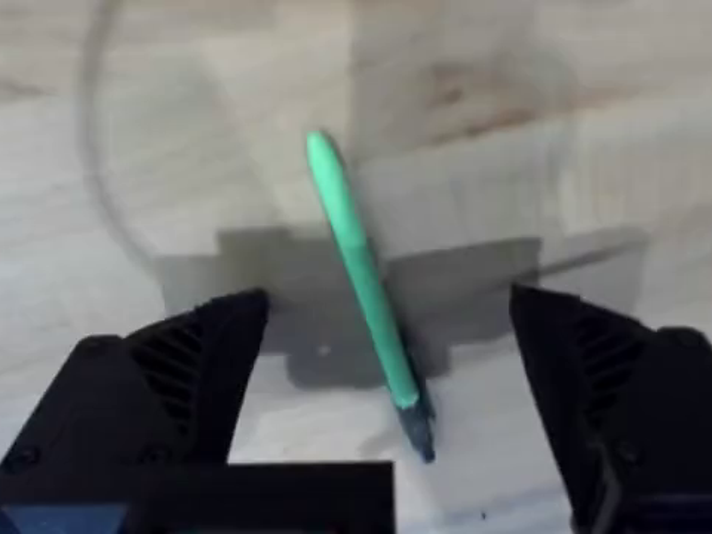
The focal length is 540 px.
> How far off is pixel (132, 125) from whoever took this picture? Roughly is fine. Write numbers in words.
Eighteen centimetres
> Point to the slim bright green pen.
(364, 282)
> What is the depth value of pixel (558, 273)? Roughly is fine. Write numbers in words.
Twenty-one centimetres
